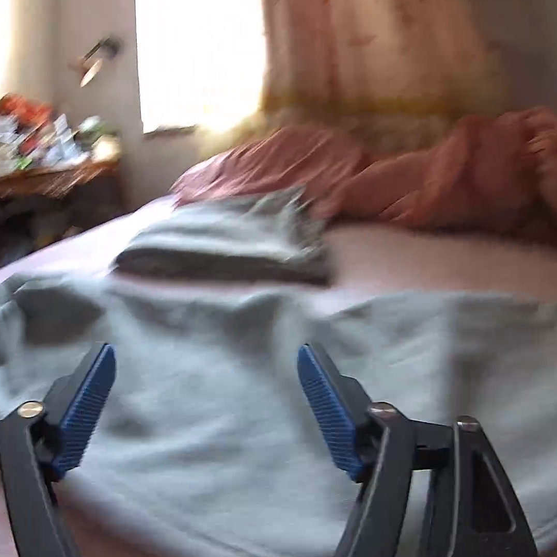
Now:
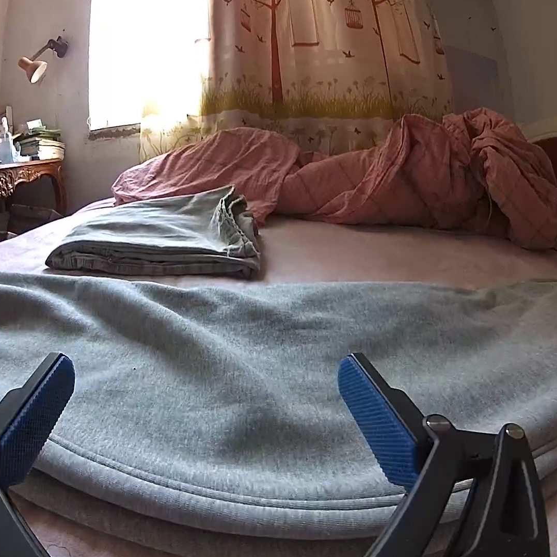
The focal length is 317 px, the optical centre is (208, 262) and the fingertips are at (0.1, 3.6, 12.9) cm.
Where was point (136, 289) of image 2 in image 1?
[199, 296]
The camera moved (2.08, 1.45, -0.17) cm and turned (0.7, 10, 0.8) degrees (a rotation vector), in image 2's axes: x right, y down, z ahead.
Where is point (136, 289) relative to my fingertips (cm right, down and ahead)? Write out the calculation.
Same point in image 1: (199, 296)
Lens distortion: too large to triangulate
Estimated depth ≈ 29.5 cm
Right of the camera ≈ -6.9 cm
Down from the camera ≈ 2.6 cm
From the fingertips = (right, down, depth) − fingertips = (-6.9, 2.6, 29.5) − (0.1, 3.6, 12.9) = (-7.0, -1.0, 16.6) cm
Between the fingers? no
